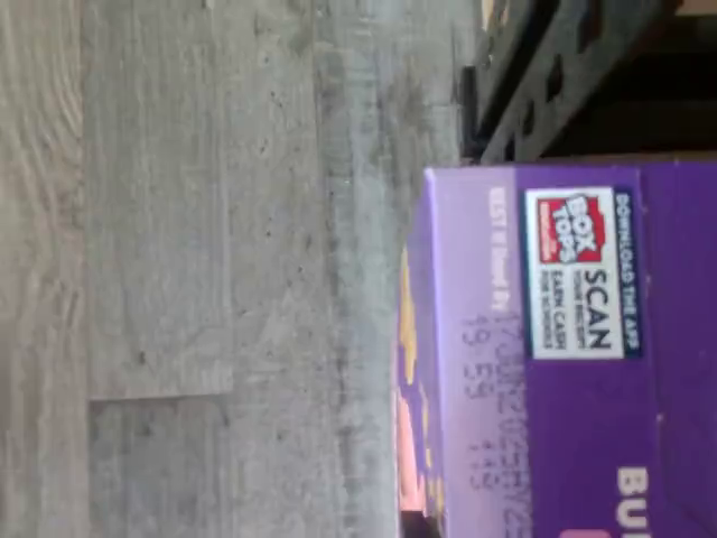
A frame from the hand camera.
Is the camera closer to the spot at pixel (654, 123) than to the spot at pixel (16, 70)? yes
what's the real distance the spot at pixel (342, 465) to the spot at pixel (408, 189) approx. 6.6 inches
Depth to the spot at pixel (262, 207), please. approx. 16.0 inches
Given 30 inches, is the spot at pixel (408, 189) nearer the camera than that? yes
